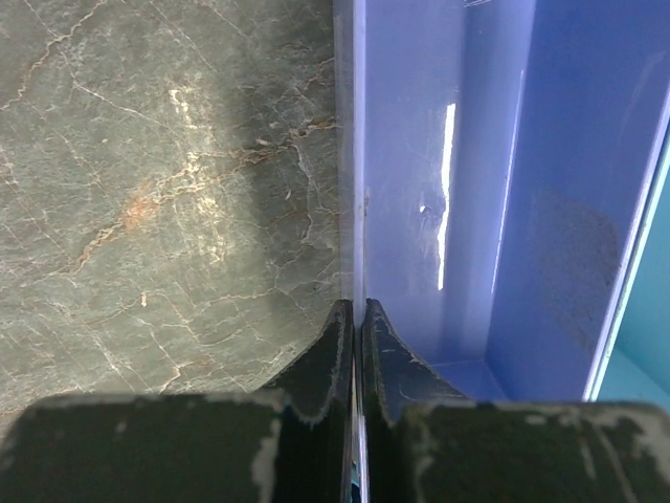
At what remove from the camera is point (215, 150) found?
0.163 metres

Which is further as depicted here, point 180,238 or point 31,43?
point 180,238

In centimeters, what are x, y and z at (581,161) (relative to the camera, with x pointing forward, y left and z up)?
(13.2, -7.5, 2.7)

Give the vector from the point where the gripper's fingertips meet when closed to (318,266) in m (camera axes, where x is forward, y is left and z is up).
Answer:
(0.040, 0.015, 0.013)

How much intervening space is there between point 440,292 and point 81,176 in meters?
0.145

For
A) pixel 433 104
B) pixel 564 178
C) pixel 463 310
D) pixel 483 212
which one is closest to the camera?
pixel 564 178

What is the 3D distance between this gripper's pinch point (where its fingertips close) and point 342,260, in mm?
44

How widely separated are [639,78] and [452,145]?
2.72 inches

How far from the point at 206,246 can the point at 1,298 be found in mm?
77

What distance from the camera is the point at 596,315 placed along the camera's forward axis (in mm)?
131

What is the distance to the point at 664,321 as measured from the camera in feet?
0.601

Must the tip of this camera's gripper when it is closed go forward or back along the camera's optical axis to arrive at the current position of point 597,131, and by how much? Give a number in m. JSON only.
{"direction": "back", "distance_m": 0.025}

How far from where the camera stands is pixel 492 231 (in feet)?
0.611

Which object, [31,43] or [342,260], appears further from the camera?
[342,260]

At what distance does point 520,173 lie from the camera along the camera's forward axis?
6.60 inches

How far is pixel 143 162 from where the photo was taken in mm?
162

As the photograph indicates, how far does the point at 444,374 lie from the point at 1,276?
18.5cm

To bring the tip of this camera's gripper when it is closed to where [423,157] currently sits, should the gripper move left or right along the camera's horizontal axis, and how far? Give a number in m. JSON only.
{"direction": "right", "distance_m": 0.025}

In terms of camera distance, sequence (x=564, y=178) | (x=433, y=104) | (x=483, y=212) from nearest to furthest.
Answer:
(x=564, y=178) → (x=433, y=104) → (x=483, y=212)

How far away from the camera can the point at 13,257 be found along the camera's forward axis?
170 millimetres

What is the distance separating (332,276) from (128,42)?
109 mm

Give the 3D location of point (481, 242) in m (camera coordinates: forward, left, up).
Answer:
(0.188, -0.062, 0.004)

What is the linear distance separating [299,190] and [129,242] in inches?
2.61

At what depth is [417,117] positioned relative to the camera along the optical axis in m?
0.163

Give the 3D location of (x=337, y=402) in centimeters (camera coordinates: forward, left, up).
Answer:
(7.2, -0.1, -2.4)

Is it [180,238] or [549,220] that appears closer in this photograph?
[549,220]

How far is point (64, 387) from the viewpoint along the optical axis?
19.7 cm
